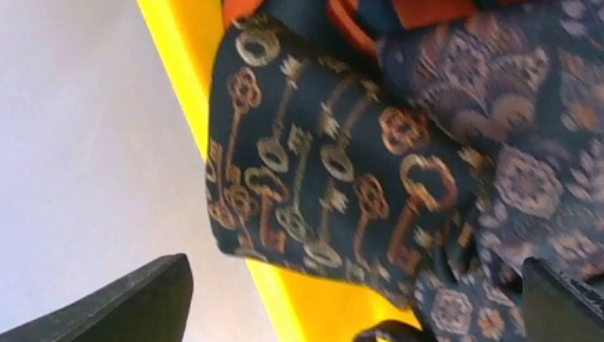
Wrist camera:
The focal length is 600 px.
Which would the camera see as farther away: the spot at (318, 165) or the spot at (38, 262)? the spot at (38, 262)
Which would the camera see as farther away: the spot at (442, 179) or the spot at (75, 15)? the spot at (75, 15)
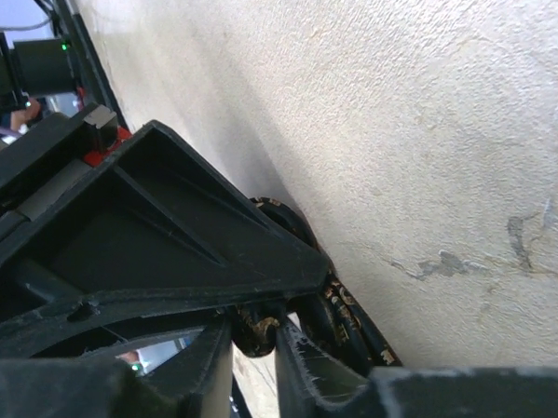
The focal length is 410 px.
Which would the camera see as farther away: the spot at (526, 213) or the spot at (436, 384)? the spot at (526, 213)
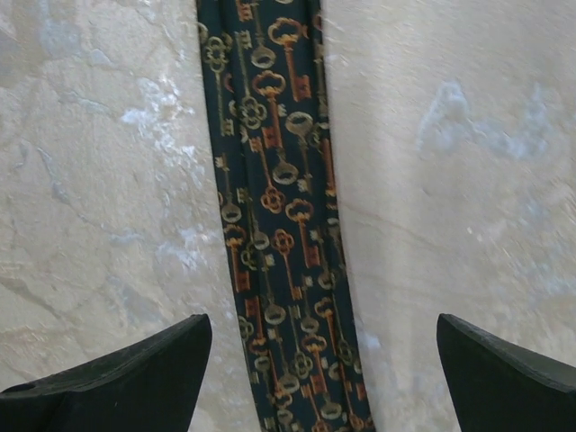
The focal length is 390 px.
Which would the camera see as farther away: the spot at (218, 391) or the spot at (475, 159)? the spot at (218, 391)
